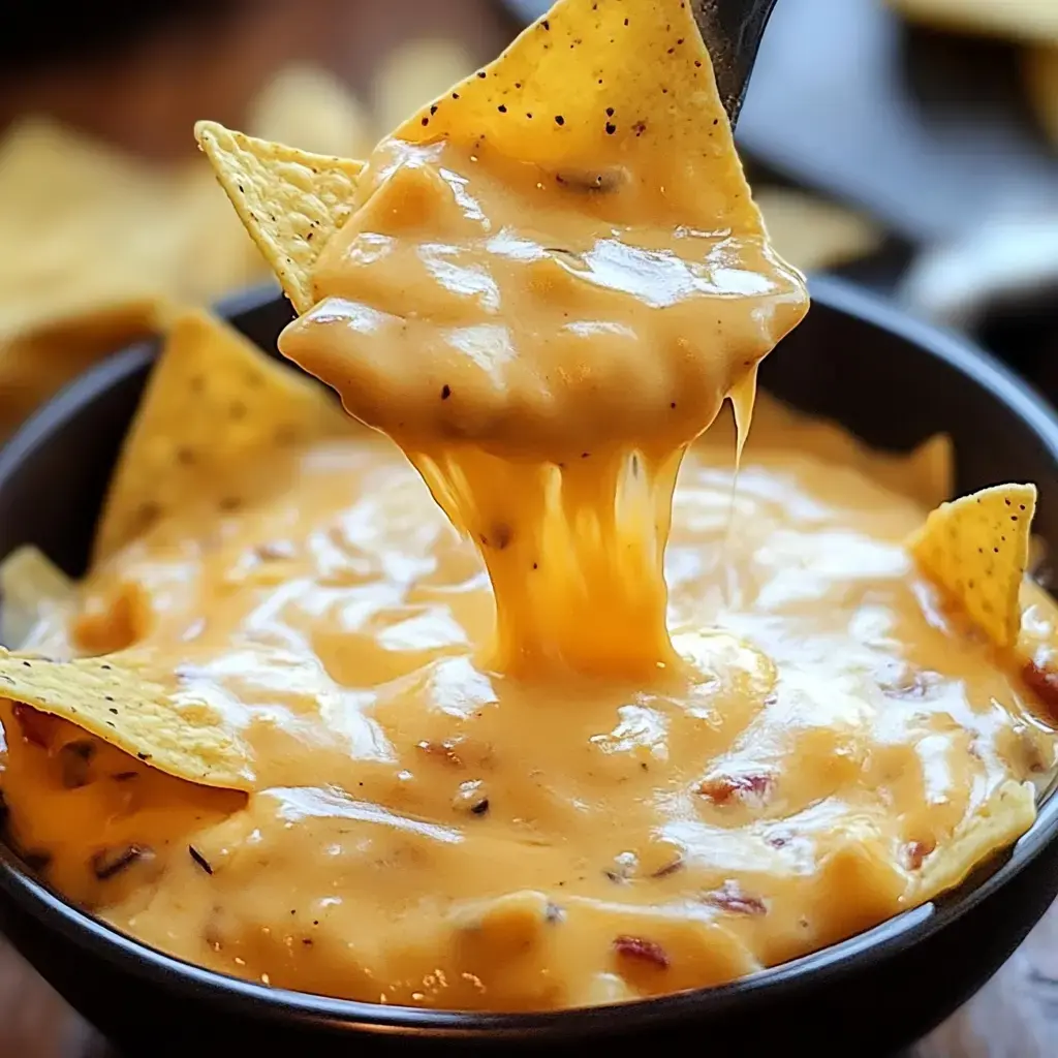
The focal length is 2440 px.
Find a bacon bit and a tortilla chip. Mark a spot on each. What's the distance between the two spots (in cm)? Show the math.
Bacon bit: at (736, 787), depth ≈ 32.2 cm
Tortilla chip: at (208, 427), depth ≈ 40.5 cm
Gap across the image ≈ 9.5 cm
Depth gap = 40.5 − 32.2 = 8.3 cm
Total distance = √(gap across the image² + depth gap²) = √(9.5² + 8.3²) = 12.6 cm
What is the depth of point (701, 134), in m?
0.321
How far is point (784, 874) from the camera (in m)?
0.310
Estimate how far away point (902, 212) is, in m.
0.491
